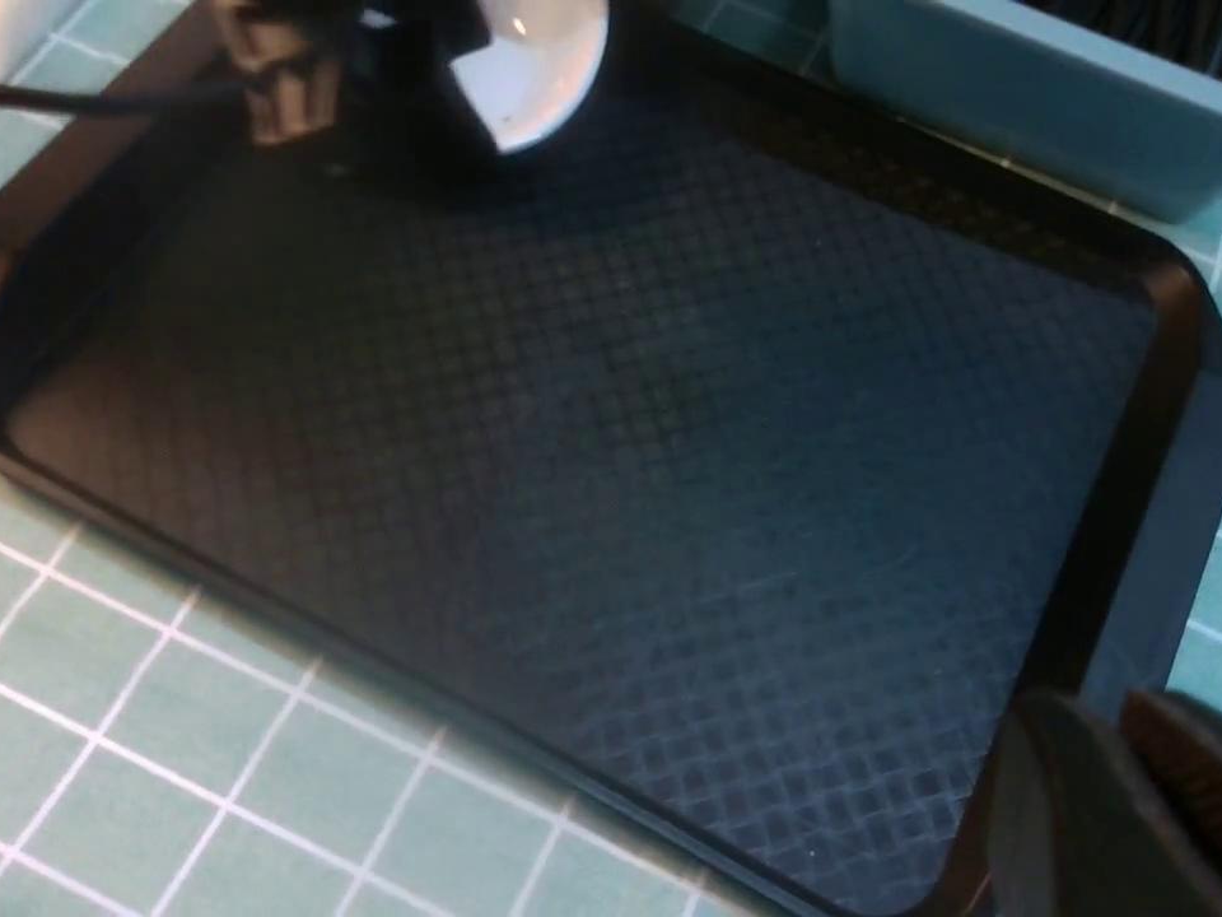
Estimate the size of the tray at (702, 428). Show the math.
Actual size ≈ 41.3 cm
Edge pixels: (158, 119), (1161, 681)
Size in pixels = √((1161 − 158)² + (681 − 119)²) = 1150 px
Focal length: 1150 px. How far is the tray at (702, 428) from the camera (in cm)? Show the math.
Distance from the camera = focal length × actual size ÷ size in pixels = 1150 × 41.3 ÷ 1150 = 41.3 cm
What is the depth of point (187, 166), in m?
0.454
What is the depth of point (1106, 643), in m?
0.376
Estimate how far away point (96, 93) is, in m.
0.438
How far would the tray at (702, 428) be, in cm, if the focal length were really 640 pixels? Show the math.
Distance from the camera = focal length × actual size ÷ size in pixels = 640 × 41.3 ÷ 1150 = 23.0 cm
